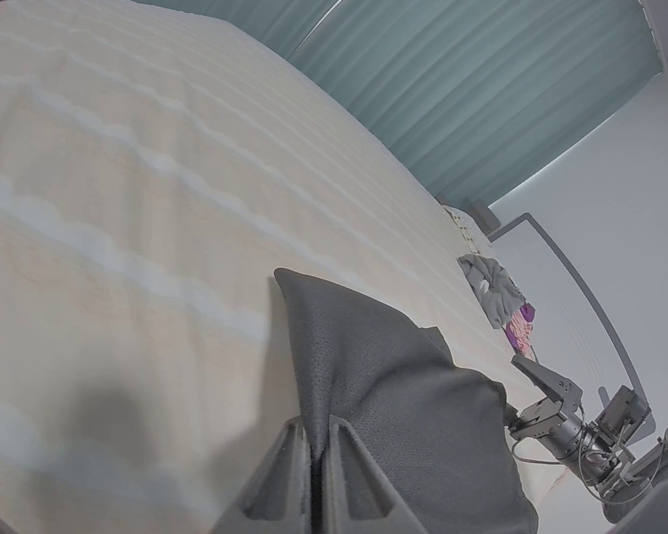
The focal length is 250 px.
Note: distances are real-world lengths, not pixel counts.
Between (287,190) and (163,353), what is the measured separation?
17.0cm

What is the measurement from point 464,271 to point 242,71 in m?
0.697

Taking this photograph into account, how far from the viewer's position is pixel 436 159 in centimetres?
159.3

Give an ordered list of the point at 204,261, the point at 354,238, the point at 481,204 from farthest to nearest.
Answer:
1. the point at 481,204
2. the point at 354,238
3. the point at 204,261

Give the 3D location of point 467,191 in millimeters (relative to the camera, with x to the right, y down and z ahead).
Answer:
(997, -573, 1765)

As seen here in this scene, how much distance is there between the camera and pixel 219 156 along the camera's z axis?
17.3cm

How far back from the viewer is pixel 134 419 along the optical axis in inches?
2.24

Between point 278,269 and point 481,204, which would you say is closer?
point 278,269

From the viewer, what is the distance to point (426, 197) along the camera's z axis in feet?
3.628

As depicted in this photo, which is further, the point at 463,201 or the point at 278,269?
the point at 463,201

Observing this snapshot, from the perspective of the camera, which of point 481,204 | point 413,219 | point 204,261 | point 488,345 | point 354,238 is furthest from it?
point 481,204

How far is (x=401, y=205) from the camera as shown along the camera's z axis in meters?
0.540

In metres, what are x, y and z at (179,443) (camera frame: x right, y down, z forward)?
(-0.049, 0.055, 0.060)

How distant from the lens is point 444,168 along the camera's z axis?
1.636 m

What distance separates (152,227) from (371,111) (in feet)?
5.190

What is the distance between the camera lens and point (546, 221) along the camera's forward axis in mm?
1390

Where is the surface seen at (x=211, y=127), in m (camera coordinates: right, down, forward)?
(-0.101, -0.121, 0.189)

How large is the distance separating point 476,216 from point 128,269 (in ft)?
6.764

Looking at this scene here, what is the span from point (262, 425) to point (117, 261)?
0.295 ft

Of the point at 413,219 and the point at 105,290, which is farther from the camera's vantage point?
the point at 413,219

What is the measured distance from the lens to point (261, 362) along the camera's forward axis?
107mm

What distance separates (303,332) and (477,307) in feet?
1.857

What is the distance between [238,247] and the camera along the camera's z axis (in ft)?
0.450
